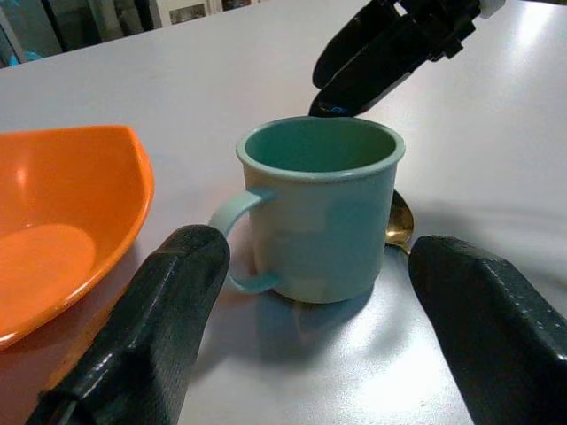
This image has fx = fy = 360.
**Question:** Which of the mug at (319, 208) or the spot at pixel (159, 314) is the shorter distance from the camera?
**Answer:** the spot at pixel (159, 314)

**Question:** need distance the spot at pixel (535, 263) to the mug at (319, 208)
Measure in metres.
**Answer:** 0.155 m

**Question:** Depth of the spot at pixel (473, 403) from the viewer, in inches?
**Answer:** 2.9 in

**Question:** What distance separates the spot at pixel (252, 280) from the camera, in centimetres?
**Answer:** 19.4 cm

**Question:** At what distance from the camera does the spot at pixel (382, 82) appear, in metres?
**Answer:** 0.198 m

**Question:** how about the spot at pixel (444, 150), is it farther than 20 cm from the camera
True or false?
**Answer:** true

